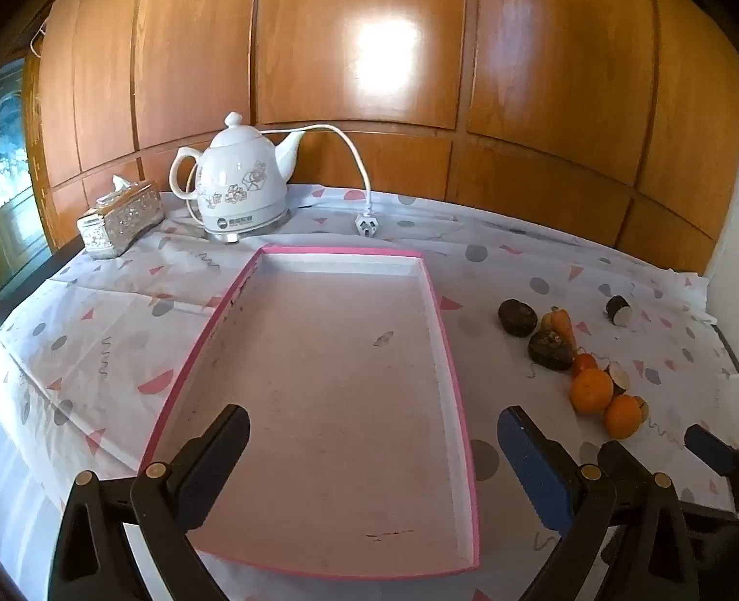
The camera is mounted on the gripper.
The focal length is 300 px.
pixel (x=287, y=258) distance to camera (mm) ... 327
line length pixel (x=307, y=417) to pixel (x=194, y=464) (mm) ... 127
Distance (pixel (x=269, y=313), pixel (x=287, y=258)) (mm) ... 81
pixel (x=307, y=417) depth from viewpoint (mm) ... 185
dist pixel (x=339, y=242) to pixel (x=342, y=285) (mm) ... 80
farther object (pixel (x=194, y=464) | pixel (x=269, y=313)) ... pixel (x=269, y=313)
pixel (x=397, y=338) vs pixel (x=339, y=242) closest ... pixel (x=397, y=338)
